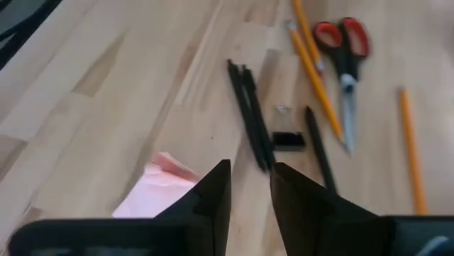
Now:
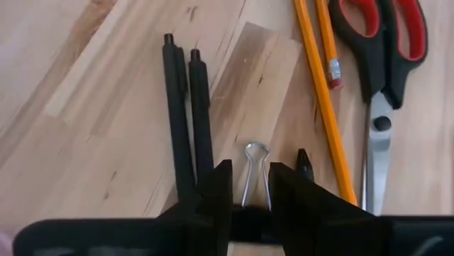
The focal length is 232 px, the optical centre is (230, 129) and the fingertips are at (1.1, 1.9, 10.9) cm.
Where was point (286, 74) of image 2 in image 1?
[293, 72]
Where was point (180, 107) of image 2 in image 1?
[241, 92]
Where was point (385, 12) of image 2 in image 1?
[343, 32]
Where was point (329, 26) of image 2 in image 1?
[313, 44]
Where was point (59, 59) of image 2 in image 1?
[177, 76]
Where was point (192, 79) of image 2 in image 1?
[245, 77]
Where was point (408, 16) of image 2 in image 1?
[359, 32]
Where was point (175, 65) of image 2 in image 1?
[235, 72]
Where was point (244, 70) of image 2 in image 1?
[271, 72]
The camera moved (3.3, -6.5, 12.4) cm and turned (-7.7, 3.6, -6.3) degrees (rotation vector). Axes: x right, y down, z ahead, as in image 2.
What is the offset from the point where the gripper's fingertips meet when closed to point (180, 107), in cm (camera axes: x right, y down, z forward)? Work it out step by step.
Same point in image 1: (241, 92)
Lens distortion: small
Without the rotation = (241, 92) rotated by (7.7, -3.6, 6.3) degrees = (232, 60)
Shift in x = 232 - 180 = 52 px
Pixels from centre = 232 - 230 = 2 px
Depth = (focal length * move right - pixels from centre * move ahead) / shift = (232 * 3.3 - 2 * 12.4) / 52 = (765.6 - 24.8) / 52 = 740.8 / 52 = 14.2 cm
Right of the camera = (x - centre x) * depth / focal length = (180 - 230) * 14.2 / 232 = -3.1 cm
Down from the camera = (y - centre y) * depth / focal length = (107 - 129) * 14.2 / 232 = -1.3 cm
From the fingertips = (right, down, depth) - fingertips = (-3.1, -1.3, 14.2) - (1.1, 1.9, 10.9) = (-4.2, -3.2, 3.3) cm
Between the fingers? no
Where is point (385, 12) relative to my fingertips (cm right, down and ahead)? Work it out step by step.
Same point in image 1: (343, 32)
Lens distortion: small
Without the rotation = (343, 32) rotated by (7.7, -3.6, 6.3) degrees = (344, 10)
Shift in x = 344 - 385 = -41 px
Pixels from centre = 344 - 230 = 114 px
Depth = (focal length * move right - pixels from centre * move ahead) / shift = (232 * 3.3 - 114 * 12.4) / (-41) = (765.6 - 1413.6) / (-41) = -648 / (-41) = 15.8 cm
Right of the camera = (x - centre x) * depth / focal length = (385 - 230) * 15.8 / 232 = 10.6 cm
Down from the camera = (y - centre y) * depth / focal length = (12 - 129) * 15.8 / 232 = -8.0 cm
From the fingertips = (right, down, depth) - fingertips = (10.6, -8.0, 15.8) - (1.1, 1.9, 10.9) = (9.5, -9.9, 4.9) cm
Between the fingers? no
